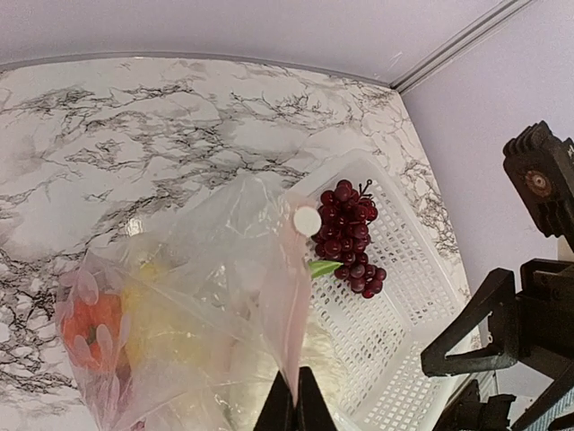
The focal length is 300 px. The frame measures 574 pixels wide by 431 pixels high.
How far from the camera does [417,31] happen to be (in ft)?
1.68

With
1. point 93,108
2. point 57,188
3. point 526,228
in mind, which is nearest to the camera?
point 57,188

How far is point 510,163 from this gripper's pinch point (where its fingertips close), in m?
0.14

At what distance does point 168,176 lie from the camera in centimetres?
34.3

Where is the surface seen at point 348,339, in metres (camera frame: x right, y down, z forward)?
(0.079, 0.168, 0.403)

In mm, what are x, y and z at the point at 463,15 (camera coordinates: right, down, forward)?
(364, -438, 472)

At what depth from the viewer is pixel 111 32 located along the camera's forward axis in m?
0.32

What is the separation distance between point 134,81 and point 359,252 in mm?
388

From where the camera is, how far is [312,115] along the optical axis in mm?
501

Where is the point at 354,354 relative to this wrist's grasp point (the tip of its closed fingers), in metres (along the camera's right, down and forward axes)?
(0.088, 0.138, 0.309)

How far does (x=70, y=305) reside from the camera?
0.764 feet

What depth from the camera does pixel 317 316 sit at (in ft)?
1.26

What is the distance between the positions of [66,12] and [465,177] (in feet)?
2.64

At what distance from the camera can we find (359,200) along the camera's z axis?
0.39 meters

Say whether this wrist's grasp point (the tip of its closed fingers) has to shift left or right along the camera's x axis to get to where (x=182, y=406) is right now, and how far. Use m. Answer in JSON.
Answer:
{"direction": "left", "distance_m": 0.099}

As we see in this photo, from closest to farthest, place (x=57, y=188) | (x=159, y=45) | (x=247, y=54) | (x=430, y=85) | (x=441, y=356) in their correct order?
(x=441, y=356)
(x=57, y=188)
(x=159, y=45)
(x=247, y=54)
(x=430, y=85)

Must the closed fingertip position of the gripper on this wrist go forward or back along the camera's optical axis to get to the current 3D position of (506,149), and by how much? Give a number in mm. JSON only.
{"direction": "forward", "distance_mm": 26}

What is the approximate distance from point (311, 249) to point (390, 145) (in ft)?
1.06

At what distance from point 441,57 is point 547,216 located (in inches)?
25.88

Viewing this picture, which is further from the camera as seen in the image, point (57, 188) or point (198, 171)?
point (198, 171)

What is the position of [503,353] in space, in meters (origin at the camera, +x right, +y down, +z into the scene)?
(0.134, 0.084, 0.148)

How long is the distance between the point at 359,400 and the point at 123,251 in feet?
1.22

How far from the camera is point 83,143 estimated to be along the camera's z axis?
0.30 metres

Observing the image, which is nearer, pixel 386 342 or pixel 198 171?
pixel 198 171

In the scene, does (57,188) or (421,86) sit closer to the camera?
(57,188)

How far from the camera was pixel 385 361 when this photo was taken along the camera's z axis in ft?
1.41

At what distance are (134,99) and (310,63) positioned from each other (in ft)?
1.17
